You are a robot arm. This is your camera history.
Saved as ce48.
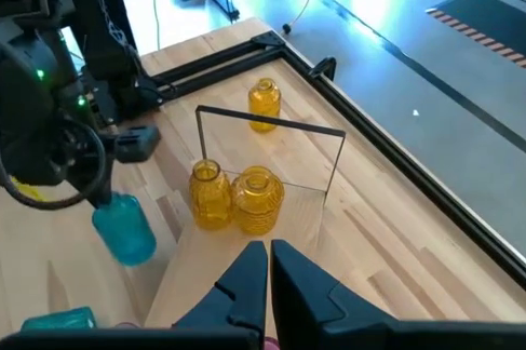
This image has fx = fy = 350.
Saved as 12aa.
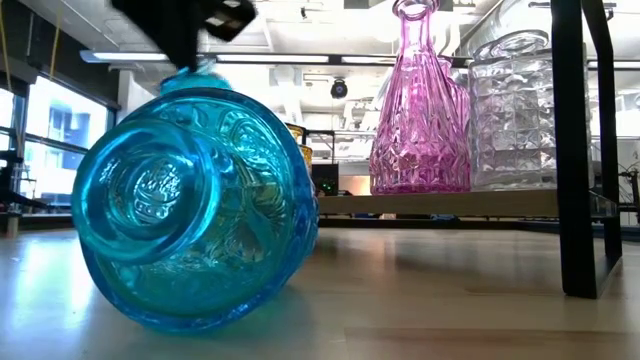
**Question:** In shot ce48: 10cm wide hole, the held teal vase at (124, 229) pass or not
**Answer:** Yes

